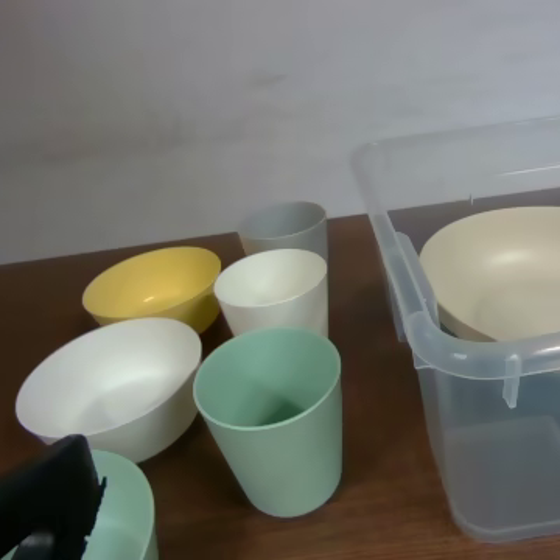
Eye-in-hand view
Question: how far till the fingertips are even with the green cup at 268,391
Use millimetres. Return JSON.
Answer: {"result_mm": 167}

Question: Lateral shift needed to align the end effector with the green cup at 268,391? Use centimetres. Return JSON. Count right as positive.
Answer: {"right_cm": -4.4}

